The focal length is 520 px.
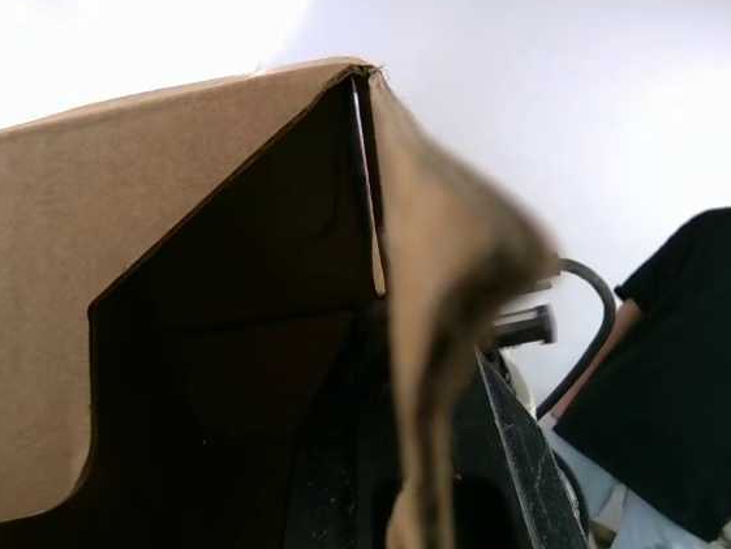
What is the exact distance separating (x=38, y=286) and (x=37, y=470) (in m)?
0.023

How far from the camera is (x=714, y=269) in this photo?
91.8cm

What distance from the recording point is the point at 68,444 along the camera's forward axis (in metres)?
0.061

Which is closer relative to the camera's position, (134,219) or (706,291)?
(134,219)

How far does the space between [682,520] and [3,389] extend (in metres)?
1.118

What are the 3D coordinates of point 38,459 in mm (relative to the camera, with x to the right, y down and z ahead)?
(-41, 23, 62)

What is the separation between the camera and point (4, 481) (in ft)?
0.207

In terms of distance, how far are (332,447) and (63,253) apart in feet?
0.132

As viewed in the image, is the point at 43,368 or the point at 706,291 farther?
the point at 706,291

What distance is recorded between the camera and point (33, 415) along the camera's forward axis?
0.199 feet

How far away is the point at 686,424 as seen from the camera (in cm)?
91.1

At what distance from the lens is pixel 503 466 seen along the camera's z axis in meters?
0.061

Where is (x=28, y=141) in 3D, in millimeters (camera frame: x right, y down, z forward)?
(-40, -16, 59)

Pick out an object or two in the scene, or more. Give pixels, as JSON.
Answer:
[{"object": "box", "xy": [129, 292]}]

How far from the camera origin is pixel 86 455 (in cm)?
6.1

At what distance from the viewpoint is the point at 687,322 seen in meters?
0.919

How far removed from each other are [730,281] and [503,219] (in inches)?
41.12
